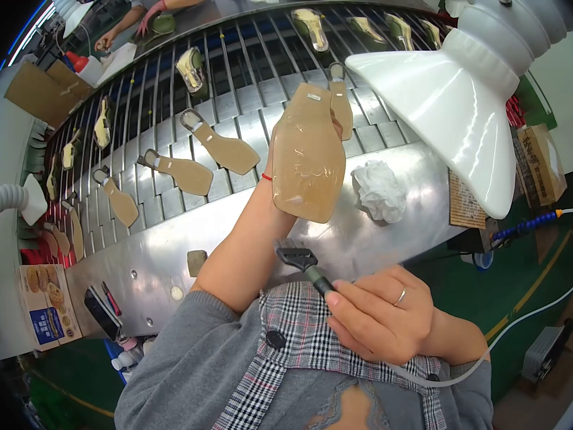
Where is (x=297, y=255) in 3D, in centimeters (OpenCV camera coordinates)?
(1.0, 3.9, 20.9)

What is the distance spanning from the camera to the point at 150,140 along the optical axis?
528 mm

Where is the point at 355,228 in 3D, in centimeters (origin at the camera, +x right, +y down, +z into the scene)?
(13.7, 2.7, 42.6)

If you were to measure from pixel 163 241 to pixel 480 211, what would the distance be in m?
0.79

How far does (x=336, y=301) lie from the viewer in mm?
164

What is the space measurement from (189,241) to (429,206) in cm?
53.1

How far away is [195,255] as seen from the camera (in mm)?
423

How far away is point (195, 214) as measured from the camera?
0.44m

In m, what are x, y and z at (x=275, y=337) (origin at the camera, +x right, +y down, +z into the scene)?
(-0.012, 0.111, 0.178)

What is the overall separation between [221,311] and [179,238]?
25.5cm

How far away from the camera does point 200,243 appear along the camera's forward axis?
17.00 inches

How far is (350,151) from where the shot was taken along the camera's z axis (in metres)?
0.49

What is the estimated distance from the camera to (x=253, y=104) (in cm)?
52.2

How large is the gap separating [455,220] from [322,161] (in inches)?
16.33

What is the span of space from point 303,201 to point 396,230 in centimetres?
30.0

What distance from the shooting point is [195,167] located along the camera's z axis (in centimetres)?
50.5

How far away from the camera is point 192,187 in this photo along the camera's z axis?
0.50m
